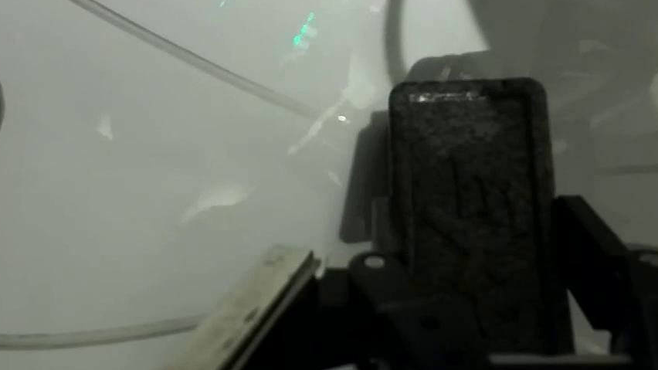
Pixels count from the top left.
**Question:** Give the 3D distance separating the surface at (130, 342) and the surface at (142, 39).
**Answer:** Straight-line distance, the surface at (130, 342) to the surface at (142, 39): 11 centimetres.

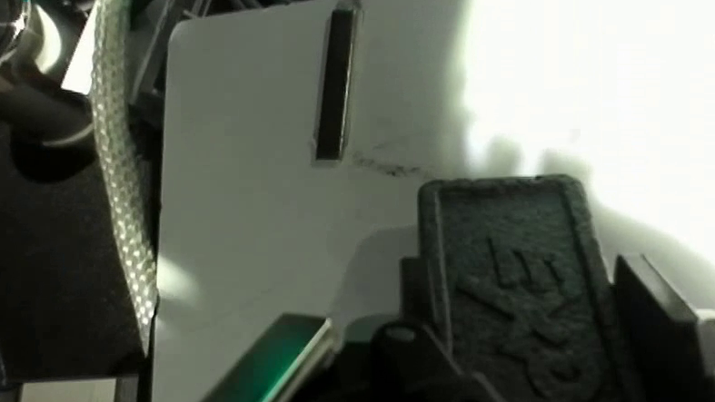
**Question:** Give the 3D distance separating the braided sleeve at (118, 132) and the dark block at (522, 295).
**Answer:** Straight-line distance, the braided sleeve at (118, 132) to the dark block at (522, 295): 21 centimetres.

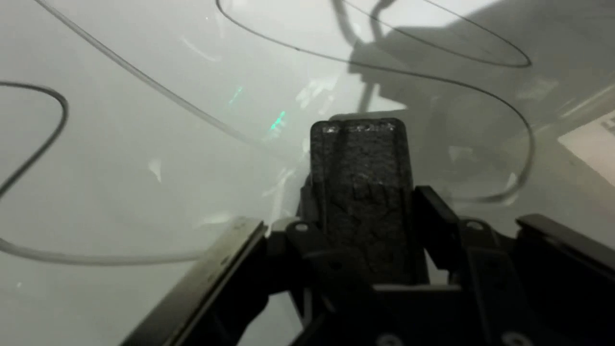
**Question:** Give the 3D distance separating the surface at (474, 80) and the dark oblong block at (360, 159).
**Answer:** Straight-line distance, the surface at (474, 80) to the dark oblong block at (360, 159): 16 centimetres.

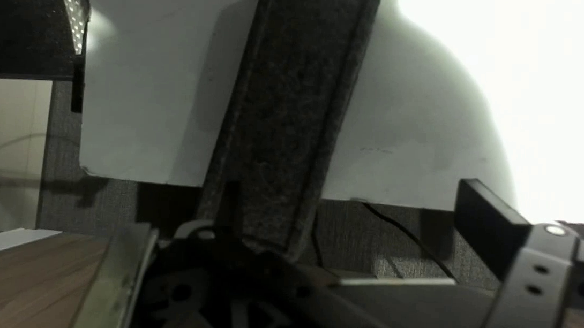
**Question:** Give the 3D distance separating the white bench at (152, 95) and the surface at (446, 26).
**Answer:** Straight-line distance, the white bench at (152, 95) to the surface at (446, 26): 15 centimetres.

